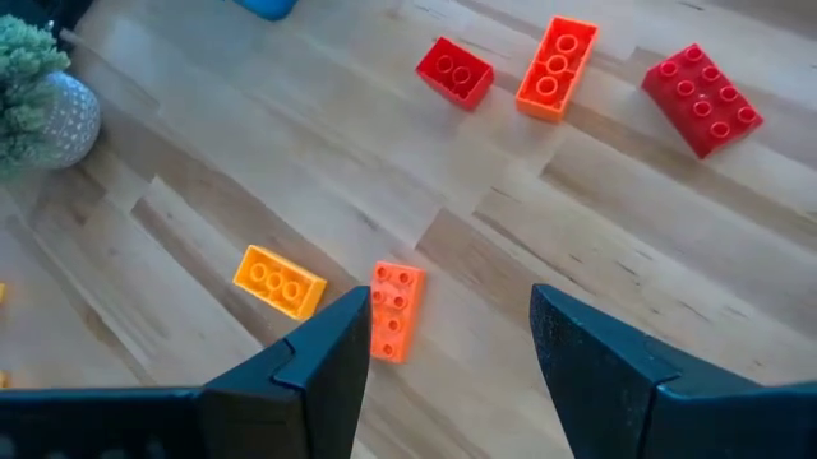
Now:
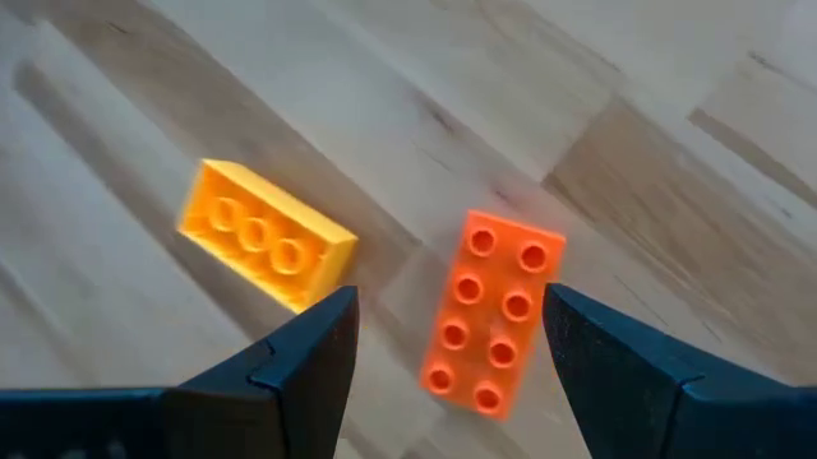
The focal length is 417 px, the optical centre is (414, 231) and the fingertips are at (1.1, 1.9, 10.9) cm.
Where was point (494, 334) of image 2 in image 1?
[389, 316]
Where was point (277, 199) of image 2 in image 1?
[287, 262]
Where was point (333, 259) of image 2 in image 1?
[314, 290]
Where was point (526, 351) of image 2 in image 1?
[404, 323]
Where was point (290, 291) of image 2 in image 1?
[292, 308]
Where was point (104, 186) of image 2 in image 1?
[183, 267]
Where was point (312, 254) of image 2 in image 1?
[303, 288]
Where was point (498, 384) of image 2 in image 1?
[392, 341]
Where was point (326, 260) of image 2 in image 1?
[310, 290]
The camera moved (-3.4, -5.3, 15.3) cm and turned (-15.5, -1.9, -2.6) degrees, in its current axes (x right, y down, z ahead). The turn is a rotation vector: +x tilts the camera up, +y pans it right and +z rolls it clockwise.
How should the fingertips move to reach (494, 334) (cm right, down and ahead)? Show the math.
Same point in image 1: (389, 316)
Lens distortion: small
Without the rotation = (389, 316) rotated by (15.5, 1.9, 2.6) degrees = (402, 201)
Parallax in y = 201 - 334 = -133 px
Pixels from centre = 201 - 231 = -30 px
Depth = (focal length * move down - pixels from centre * move ahead) / parallax = (417 * (-5.3) - (-30) * 15.3) / (-133) = (-2210.1 - (-459)) / (-133) = -1751.1 / (-133) = 13.2 cm
Right of the camera = (x - centre x) * depth / focal length = (494 - 414) * 13.2 / 417 = 2.5 cm
Down from the camera = (y - centre y) * depth / focal length = (334 - 231) * 13.2 / 417 = 3.3 cm
From the fingertips = (right, down, depth) - fingertips = (2.5, 3.3, 13.2) - (1.1, 1.9, 10.9) = (1.4, 1.4, 2.3) cm
Would the fingertips close on that exact spot? no
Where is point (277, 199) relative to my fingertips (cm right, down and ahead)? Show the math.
Same point in image 1: (287, 262)
Lens distortion: small
Without the rotation = (287, 262) rotated by (15.5, 1.9, 2.6) degrees = (301, 143)
Parallax in y = 143 - 199 = -56 px
Pixels from centre = 143 - 231 = -88 px
Depth = (focal length * move down - pixels from centre * move ahead) / parallax = (417 * (-5.3) - (-88) * 15.3) / (-56) = (-2210.1 - (-1346.4)) / (-56) = -863.7 / (-56) = 15.4 cm
Right of the camera = (x - centre x) * depth / focal length = (277 - 414) * 15.4 / 417 = -5.1 cm
Down from the camera = (y - centre y) * depth / focal length = (199 - 231) * 15.4 / 417 = -1.2 cm
From the fingertips = (right, down, depth) - fingertips = (-5.1, -1.2, 15.4) - (1.1, 1.9, 10.9) = (-6.2, -3.1, 4.5) cm
Would the fingertips close on that exact spot? no
